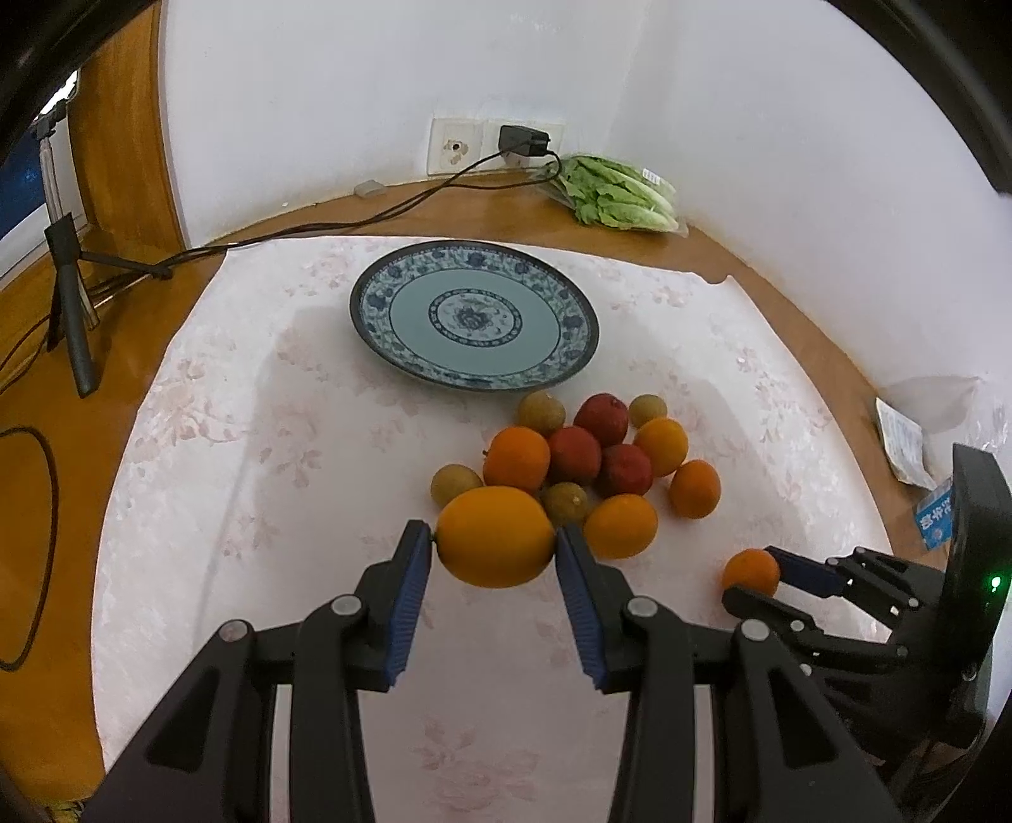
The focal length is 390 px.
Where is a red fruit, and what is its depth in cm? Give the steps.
Location: (602, 415)
Opposite edges: (584, 402), (625, 435)
Apparent span = sqrt((625 - 584)^2 + (435 - 402)^2) = 53 px
Actual span ≈ 2.9 cm
Distance = focal length * actual span / apparent span = 390 * 2.9 / 53 = 21.3 cm
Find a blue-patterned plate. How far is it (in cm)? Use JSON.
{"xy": [472, 315], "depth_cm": 27.1}
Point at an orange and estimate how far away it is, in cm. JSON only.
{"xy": [662, 438], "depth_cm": 20.3}
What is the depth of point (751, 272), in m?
0.519
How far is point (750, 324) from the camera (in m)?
0.362
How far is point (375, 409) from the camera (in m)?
0.214
